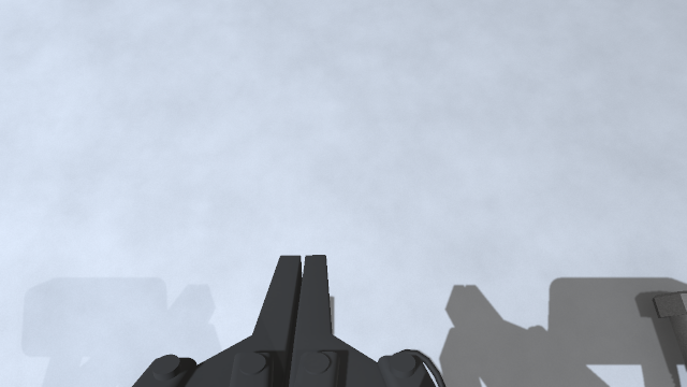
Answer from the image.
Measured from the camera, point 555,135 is 322mm away.
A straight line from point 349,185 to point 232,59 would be 145mm long.
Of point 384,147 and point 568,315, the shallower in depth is point 568,315.
